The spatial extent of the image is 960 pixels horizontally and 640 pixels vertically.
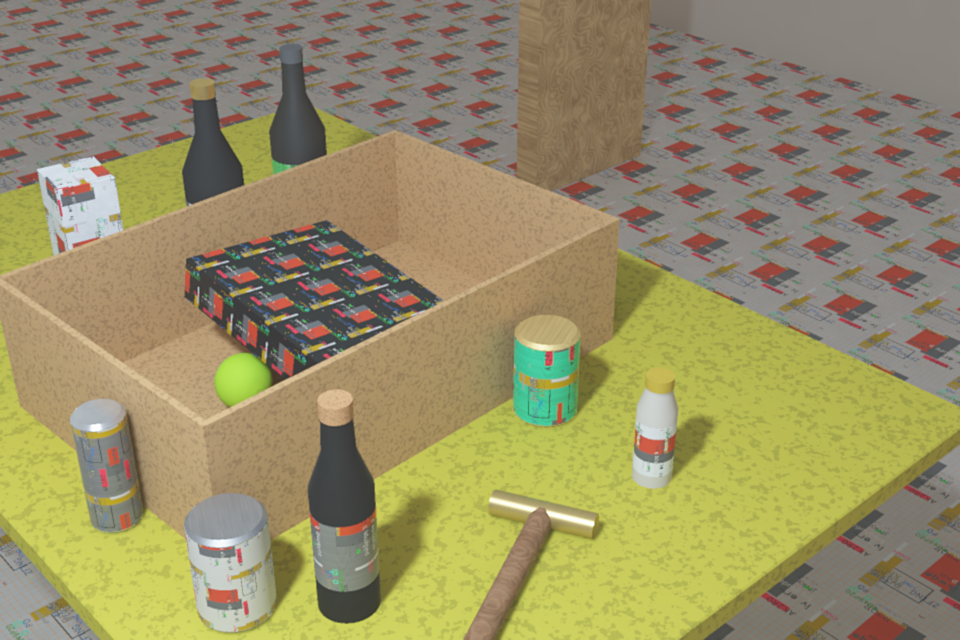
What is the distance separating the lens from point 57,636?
2099 mm

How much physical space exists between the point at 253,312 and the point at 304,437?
20.3cm

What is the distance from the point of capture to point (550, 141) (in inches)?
138.20

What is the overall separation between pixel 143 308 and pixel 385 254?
38.3 cm

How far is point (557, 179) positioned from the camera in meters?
3.593

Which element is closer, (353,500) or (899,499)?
(353,500)

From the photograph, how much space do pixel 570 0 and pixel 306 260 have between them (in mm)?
2044

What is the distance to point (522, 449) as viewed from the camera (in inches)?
55.34

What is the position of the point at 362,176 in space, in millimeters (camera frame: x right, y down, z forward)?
(-161, -197, 1736)

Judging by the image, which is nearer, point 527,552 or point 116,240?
point 527,552

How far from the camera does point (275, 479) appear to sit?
1.247 meters

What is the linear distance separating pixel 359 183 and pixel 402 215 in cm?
9.8

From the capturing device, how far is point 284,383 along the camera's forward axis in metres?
1.213

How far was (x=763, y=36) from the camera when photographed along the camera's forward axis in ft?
15.007

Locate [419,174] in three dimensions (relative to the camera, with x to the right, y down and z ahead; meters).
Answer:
(-0.083, -0.201, 1.747)

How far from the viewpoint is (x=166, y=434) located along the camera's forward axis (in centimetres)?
121.4

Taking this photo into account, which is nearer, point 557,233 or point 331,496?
point 331,496
